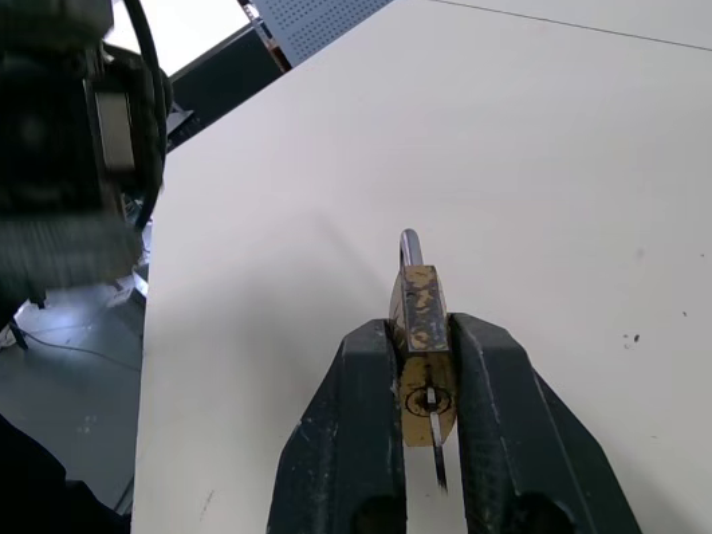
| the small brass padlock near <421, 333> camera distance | 8.8 cm |
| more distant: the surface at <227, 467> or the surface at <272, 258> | the surface at <272, 258> |
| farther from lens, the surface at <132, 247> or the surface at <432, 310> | the surface at <132, 247> |
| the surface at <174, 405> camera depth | 28.4 cm |
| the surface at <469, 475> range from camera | 7.3 cm |
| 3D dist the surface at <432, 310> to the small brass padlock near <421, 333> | 0.6 cm |
